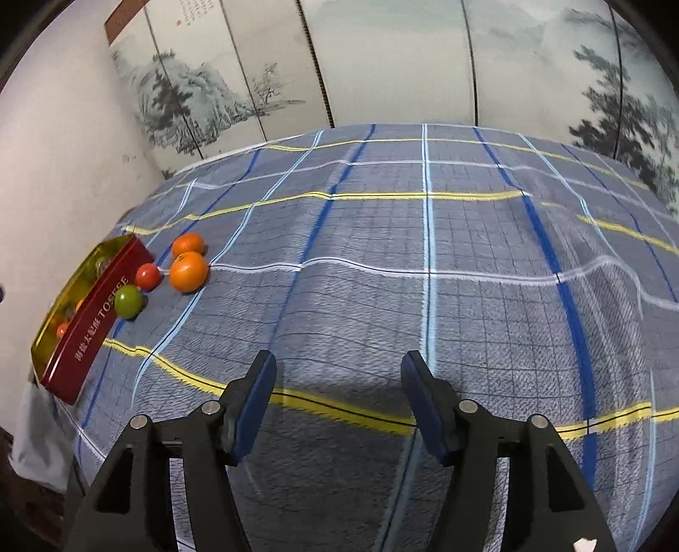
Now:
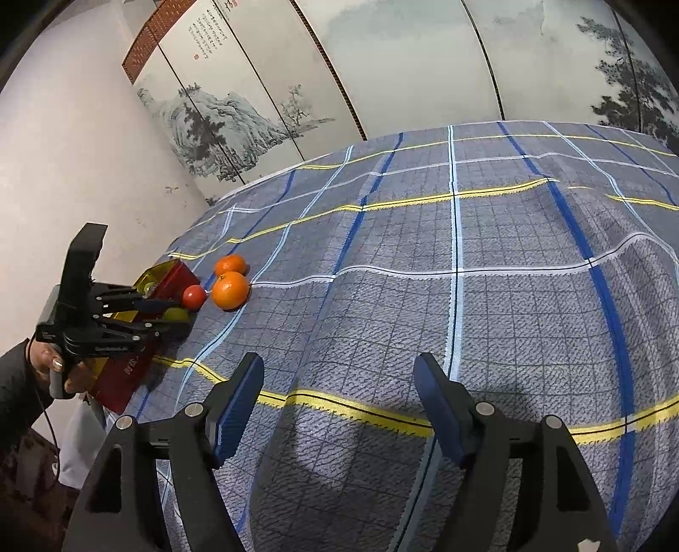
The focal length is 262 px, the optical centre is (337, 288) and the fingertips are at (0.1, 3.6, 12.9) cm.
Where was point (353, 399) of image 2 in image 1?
[331, 398]
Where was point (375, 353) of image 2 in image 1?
[352, 351]
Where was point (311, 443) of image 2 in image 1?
[290, 445]
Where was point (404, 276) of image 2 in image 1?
[376, 272]
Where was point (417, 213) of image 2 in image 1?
[389, 208]
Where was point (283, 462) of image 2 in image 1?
[262, 466]
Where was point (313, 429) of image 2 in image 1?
[292, 429]
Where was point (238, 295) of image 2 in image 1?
[197, 277]
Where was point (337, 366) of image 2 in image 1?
[312, 363]
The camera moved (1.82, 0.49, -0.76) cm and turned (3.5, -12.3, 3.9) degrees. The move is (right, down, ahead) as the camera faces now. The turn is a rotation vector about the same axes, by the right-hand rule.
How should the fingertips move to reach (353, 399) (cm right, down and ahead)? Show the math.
Same point in image 1: (331, 398)
Lens distortion: small
Corrected for the turn = (331, 398) rotated by (-3.5, 12.3, -3.9) degrees = (397, 418)
Parallax in x = 397 - 353 = 44 px
Pixels from centre = 397 - 337 = 60 px
Depth = (focal length * move right - pixels from centre * move ahead) / parallax = (262 * 1.82 - 60 * (-0.76)) / 44 = (476.84 - (-45.6)) / 44 = 522.44 / 44 = 11.9 cm
Right of the camera: about 0.8 cm
Down from the camera: about 5.4 cm
Offset = (right, down, depth) - fingertips = (0.8, 5.4, 11.9) - (0.1, 3.6, 12.9) = (0.7, 1.8, -1.0) cm
Would the fingertips close on that exact spot? maybe
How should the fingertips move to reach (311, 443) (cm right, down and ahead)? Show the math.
Same point in image 1: (290, 445)
Lens distortion: large, but it has little effect on this depth
Corrected for the turn = (290, 445) rotated by (-3.5, 12.3, -3.9) degrees = (358, 467)
Parallax in x = 358 - 311 = 47 px
Pixels from centre = 358 - 337 = 21 px
Depth = (focal length * move right - pixels from centre * move ahead) / parallax = (262 * 1.82 - 21 * (-0.76)) / 47 = (476.84 - (-15.96)) / 47 = 492.8 / 47 = 10.5 cm
Right of the camera: about -1.2 cm
Down from the camera: about 7.2 cm
Offset = (right, down, depth) - fingertips = (-1.2, 7.2, 10.5) - (0.1, 3.6, 12.9) = (-1.3, 3.6, -2.4) cm
Would the fingertips close on that exact spot? no
